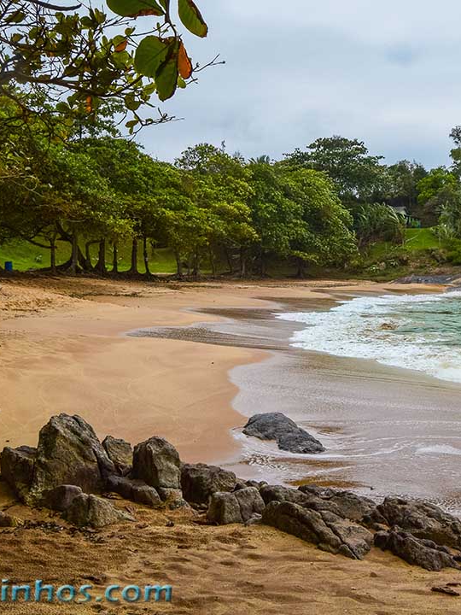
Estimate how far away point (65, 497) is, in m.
4.277
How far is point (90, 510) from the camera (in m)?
4.098
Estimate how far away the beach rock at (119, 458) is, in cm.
531.2
